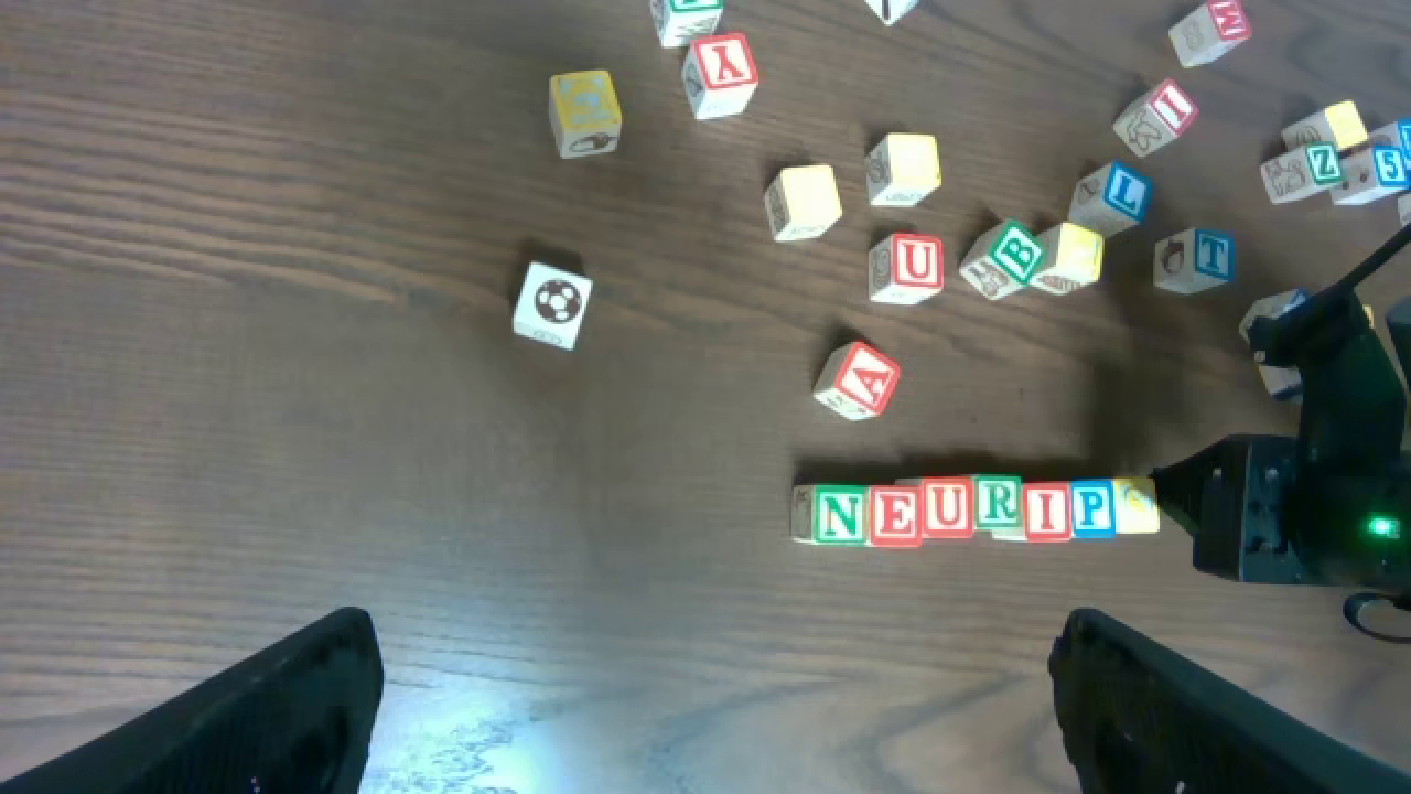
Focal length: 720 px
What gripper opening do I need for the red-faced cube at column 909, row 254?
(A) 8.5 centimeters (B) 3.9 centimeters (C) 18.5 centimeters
B
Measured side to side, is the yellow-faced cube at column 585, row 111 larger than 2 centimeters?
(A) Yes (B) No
A
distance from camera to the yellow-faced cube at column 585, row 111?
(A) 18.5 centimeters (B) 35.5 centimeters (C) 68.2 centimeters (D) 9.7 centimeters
B
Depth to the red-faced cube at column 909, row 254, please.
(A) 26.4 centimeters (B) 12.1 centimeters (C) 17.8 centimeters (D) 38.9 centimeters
D
